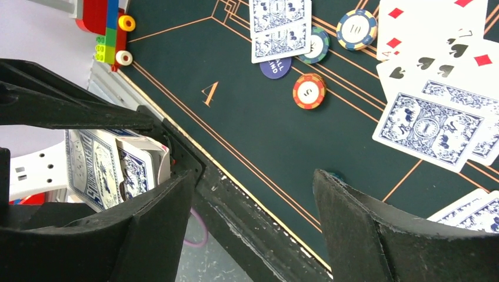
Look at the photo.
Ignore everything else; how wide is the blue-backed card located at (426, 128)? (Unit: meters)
0.06 meters.
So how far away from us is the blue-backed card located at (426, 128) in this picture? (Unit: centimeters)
26 centimeters.
